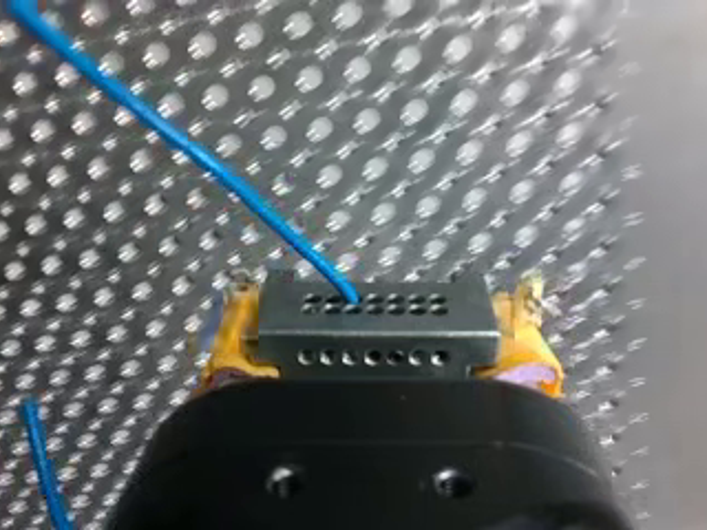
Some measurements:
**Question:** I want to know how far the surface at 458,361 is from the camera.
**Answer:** 11.3 centimetres.

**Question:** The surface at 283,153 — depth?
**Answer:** 29.6 centimetres.

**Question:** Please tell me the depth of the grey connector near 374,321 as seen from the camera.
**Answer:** 11.4 centimetres.

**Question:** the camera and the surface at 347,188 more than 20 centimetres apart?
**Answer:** Yes.

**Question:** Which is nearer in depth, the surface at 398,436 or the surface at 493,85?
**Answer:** The surface at 398,436.

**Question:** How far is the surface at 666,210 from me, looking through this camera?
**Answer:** 30.0 centimetres.

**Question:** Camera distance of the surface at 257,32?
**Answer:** 27.6 centimetres.

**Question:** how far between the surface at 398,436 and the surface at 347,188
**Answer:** 23.4 centimetres.

